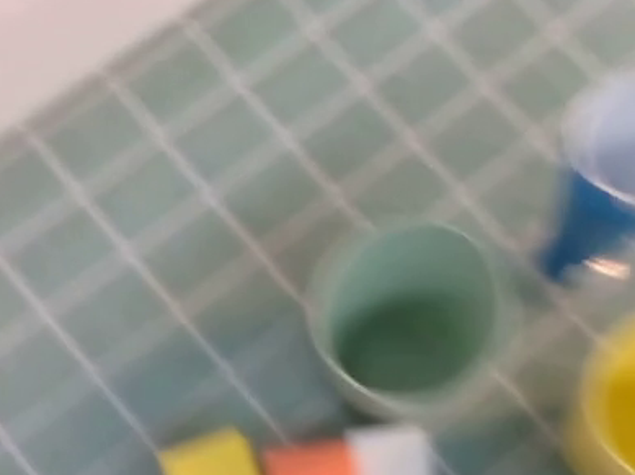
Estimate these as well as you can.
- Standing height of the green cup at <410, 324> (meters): 0.084
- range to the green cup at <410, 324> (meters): 0.477
